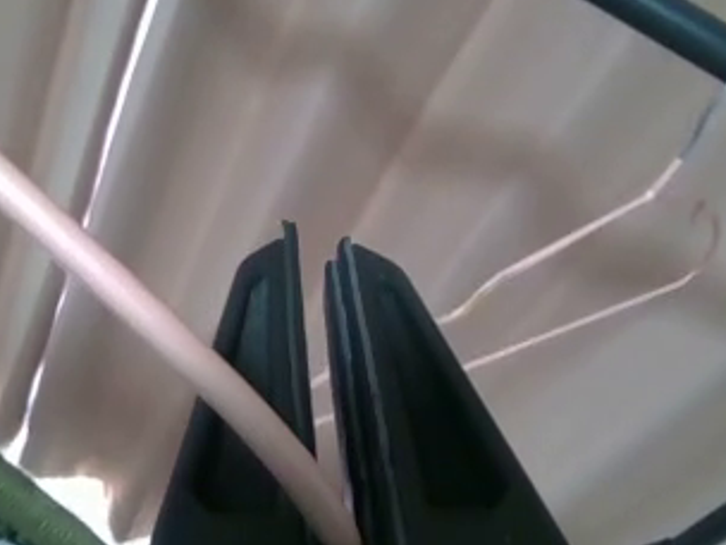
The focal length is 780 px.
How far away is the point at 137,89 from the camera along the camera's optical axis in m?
0.75

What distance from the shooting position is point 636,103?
0.63 meters

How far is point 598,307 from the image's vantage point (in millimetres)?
734

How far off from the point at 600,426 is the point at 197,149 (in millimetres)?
485

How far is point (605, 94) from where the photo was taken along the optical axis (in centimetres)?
63.0

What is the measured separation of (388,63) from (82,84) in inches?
12.18

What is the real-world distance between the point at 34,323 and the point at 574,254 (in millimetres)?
680

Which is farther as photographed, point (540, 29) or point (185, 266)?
point (185, 266)

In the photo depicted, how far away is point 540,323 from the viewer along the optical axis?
760mm

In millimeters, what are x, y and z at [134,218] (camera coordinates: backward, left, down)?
(-842, 252, -59)

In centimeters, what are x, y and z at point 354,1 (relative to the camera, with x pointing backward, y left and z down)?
(-64.3, 0.8, -21.9)

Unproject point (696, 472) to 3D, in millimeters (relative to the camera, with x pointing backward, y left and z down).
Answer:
(-795, -321, 195)

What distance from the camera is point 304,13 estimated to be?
660 millimetres

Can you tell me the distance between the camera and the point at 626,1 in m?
0.28

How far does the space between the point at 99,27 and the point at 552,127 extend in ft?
1.37

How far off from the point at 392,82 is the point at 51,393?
70.0cm

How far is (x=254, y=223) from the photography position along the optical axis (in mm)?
802

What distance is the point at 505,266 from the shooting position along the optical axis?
0.74 metres

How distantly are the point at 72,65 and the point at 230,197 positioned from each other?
0.20 metres
